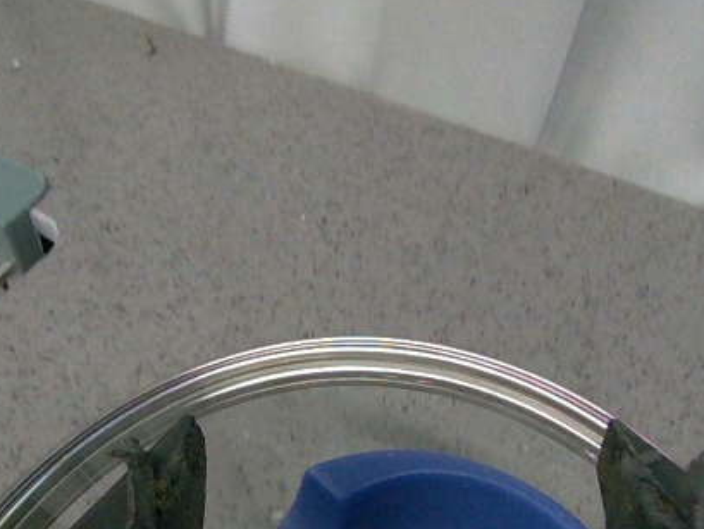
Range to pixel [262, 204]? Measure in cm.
33.3
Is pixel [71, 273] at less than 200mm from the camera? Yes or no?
no
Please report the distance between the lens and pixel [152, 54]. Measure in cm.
42.1
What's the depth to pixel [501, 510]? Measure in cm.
8.5
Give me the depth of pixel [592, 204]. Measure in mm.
359
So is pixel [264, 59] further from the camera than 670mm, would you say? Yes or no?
no
